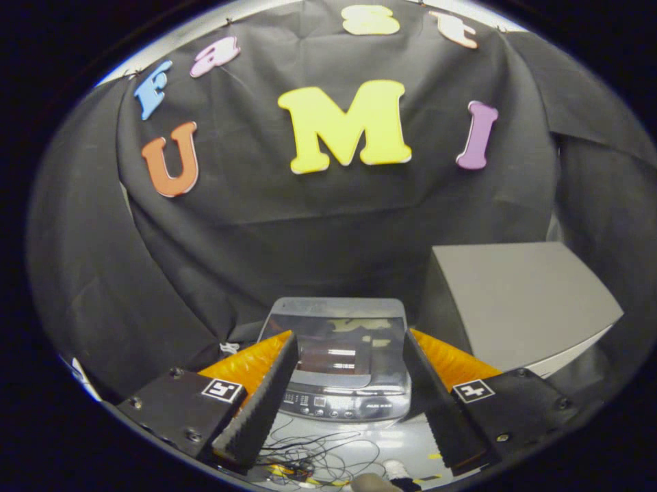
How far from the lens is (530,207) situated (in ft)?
1.740

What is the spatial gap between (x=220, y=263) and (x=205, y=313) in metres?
0.416

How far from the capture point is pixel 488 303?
0.249 meters

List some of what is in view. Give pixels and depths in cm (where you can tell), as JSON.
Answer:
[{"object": "control panel", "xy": [332, 404], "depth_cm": 35.2}, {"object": "small grey top-loading washing machine", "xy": [339, 342]}, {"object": "large grey box", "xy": [517, 301], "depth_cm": 22.8}]

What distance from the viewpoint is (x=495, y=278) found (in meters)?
0.286

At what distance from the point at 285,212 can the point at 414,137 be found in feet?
1.608

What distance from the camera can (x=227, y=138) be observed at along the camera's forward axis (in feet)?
1.900

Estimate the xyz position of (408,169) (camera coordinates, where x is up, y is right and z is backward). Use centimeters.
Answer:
(26.9, 23.6, -60.3)

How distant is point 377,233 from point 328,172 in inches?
11.33

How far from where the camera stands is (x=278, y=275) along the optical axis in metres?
0.883

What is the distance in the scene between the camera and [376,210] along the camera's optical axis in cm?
69.0

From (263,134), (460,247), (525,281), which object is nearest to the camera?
(525,281)

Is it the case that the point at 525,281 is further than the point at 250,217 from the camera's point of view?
No

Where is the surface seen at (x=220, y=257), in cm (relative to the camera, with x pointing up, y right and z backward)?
(-5.6, -46.2, -85.2)

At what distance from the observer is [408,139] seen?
54.4cm

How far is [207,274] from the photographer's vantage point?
91.5cm

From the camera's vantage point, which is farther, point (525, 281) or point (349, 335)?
point (349, 335)

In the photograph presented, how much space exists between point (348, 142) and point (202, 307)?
1.101 meters
